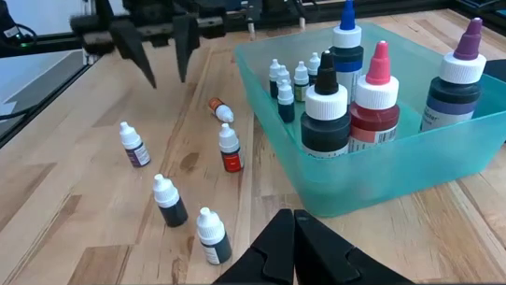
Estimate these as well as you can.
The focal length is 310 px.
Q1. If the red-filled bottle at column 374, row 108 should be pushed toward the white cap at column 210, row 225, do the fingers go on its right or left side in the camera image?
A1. Right.

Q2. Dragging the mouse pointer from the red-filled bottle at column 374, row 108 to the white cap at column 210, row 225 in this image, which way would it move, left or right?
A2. Left.

